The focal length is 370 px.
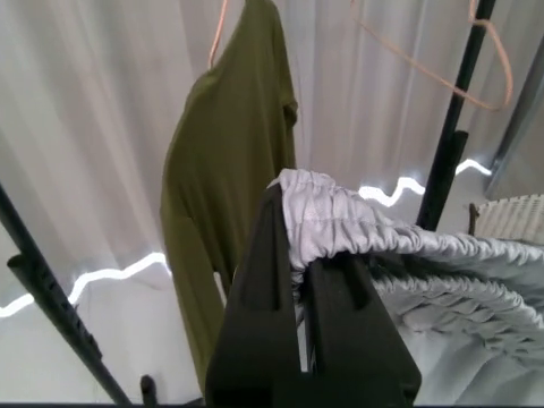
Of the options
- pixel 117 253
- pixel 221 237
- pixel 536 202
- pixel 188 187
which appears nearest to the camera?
pixel 188 187

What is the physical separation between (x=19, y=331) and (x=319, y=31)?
1396 mm

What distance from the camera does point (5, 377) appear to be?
1081 millimetres

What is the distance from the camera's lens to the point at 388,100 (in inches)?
56.90

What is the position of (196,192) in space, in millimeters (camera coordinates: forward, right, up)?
(388, -79, 13)

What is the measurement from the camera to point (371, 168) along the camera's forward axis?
163.1 centimetres

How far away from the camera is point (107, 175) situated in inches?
45.42

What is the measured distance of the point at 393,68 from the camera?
136.6 centimetres

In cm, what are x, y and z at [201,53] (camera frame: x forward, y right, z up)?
(105.9, -20.5, 43.4)

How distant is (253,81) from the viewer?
48.2 cm

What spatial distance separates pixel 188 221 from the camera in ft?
1.243

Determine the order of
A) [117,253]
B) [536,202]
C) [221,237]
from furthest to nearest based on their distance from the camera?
1. [117,253]
2. [536,202]
3. [221,237]

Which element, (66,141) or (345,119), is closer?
(66,141)

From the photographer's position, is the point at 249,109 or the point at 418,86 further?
the point at 418,86

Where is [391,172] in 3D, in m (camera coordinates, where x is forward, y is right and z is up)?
(1.675, 0.534, 0.139)

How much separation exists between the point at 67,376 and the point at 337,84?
1.288 meters

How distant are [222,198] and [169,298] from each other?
3.227 feet

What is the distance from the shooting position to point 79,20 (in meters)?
0.891

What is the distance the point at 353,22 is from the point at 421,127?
588 millimetres

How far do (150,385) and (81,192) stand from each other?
2.056 ft

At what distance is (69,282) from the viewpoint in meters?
1.303

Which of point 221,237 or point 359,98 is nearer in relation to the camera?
point 221,237

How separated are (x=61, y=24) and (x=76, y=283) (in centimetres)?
88.0
